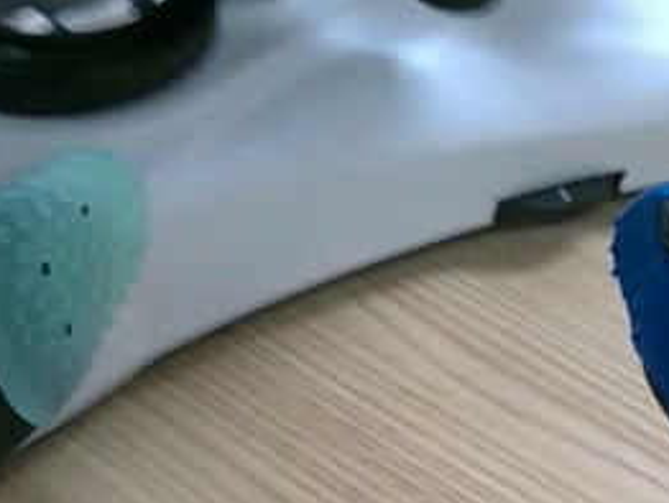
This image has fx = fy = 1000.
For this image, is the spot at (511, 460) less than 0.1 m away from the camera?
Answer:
No.
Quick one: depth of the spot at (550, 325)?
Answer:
0.271 m.
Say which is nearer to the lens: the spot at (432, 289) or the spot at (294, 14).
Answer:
The spot at (294, 14).
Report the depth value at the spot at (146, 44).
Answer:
0.207 m.
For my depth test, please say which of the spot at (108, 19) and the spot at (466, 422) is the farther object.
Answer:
The spot at (466, 422).
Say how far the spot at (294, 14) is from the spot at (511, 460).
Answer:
0.119 m.
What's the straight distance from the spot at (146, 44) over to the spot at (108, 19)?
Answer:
0.010 m.
